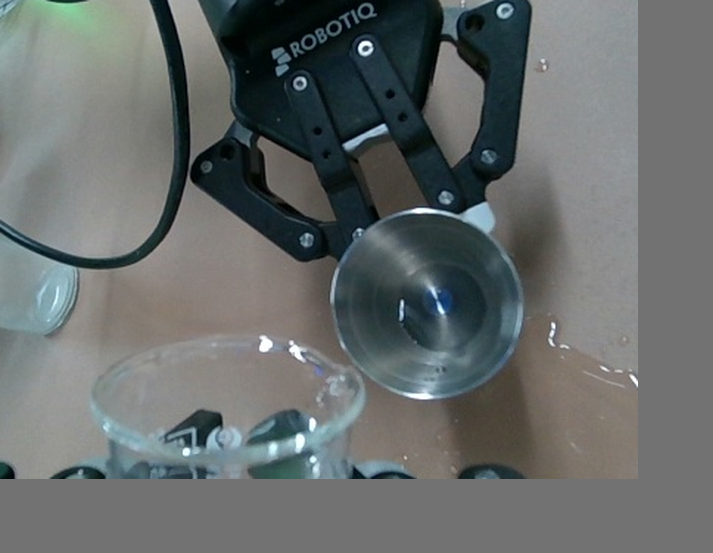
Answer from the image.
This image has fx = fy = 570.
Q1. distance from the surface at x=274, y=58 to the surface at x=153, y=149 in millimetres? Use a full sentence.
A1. A straight line from the surface at x=274, y=58 to the surface at x=153, y=149 would be 299mm long.

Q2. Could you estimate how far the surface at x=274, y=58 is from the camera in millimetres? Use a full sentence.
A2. From where the picture was taken, the surface at x=274, y=58 is about 201mm away.

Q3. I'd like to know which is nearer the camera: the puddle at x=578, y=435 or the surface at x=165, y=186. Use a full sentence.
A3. Between the puddle at x=578, y=435 and the surface at x=165, y=186, the one more in the foreground is the puddle at x=578, y=435.

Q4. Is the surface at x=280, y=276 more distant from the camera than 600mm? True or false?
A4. false

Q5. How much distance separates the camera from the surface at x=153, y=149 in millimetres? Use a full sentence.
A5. The estimated depth of the surface at x=153, y=149 from the camera is 473mm.

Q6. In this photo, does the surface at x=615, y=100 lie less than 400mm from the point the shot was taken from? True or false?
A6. true

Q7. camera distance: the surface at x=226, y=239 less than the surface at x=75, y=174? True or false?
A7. true

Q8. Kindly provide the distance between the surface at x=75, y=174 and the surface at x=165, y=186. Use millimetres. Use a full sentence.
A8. The direct distance between the surface at x=75, y=174 and the surface at x=165, y=186 works out to 142mm.

